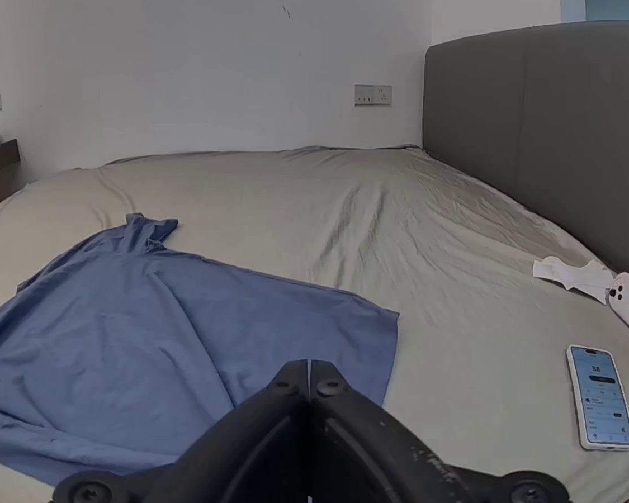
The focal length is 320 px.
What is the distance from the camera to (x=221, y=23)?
3.693 ft

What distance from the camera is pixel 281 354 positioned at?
1.205ft

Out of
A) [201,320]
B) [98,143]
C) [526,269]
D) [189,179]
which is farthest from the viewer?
[98,143]

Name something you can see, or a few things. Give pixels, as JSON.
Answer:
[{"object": "phone", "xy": [599, 398]}]

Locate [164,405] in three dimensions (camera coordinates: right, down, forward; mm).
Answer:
(-160, 168, 294)

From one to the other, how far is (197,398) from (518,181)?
2.927 ft

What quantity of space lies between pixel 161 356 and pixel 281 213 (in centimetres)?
46.4

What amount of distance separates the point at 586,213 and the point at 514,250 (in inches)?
8.26

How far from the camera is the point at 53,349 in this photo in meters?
0.33

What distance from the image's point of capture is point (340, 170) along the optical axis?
1085 millimetres

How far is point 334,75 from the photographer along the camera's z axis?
4.221 ft

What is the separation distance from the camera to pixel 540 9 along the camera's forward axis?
0.54 m

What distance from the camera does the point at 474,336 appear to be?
14.72 inches

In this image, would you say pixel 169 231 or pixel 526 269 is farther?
pixel 169 231

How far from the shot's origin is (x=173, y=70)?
1.21 meters

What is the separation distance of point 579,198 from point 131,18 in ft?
5.98

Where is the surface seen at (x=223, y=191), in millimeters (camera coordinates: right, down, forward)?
(-269, -174, 897)

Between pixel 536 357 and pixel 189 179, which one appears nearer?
pixel 536 357
